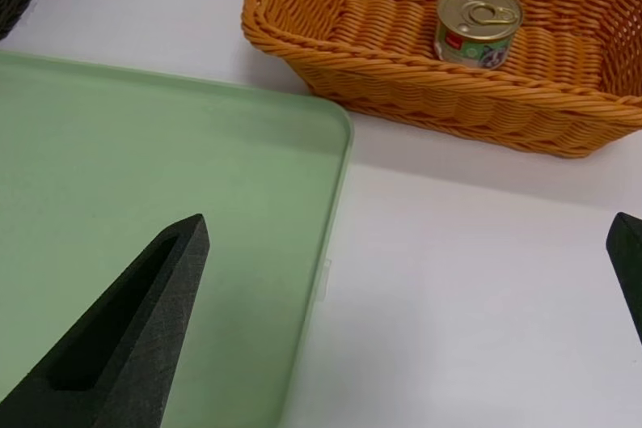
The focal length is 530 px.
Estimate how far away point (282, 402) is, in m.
0.306
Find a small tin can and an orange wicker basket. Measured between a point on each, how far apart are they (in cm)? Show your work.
Small tin can: pixel (476, 8), depth: about 40.5 cm
Orange wicker basket: pixel (606, 48), depth: about 43.0 cm
Offset in the image plane: about 11.5 cm
Depth offset = 43.0 - 40.5 = 2.5 cm
Distance = sqrt(offset in the image plane^2 + depth offset^2) = sqrt(11.5^2 + 2.5^2) = 11.8 cm
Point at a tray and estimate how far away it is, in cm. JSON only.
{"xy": [23, 159], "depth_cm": 38.4}
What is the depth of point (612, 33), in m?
0.426
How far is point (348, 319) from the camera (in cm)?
33.3
